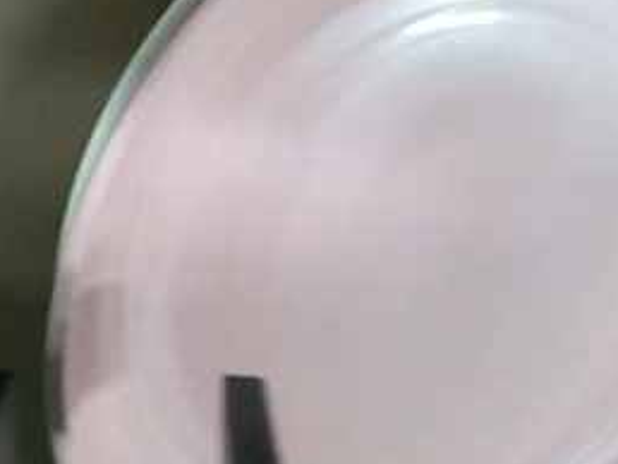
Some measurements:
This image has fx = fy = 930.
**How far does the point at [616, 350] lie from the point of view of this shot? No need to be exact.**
~23 centimetres

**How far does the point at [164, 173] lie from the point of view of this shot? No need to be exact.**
~17 centimetres

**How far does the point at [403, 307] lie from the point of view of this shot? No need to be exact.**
~21 centimetres

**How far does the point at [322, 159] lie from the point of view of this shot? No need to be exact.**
~18 centimetres

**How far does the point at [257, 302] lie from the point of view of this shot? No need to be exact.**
~19 centimetres

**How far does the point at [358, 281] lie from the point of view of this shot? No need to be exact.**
~20 centimetres

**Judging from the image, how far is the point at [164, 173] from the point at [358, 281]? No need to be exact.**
~5 centimetres

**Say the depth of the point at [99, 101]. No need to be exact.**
~18 centimetres

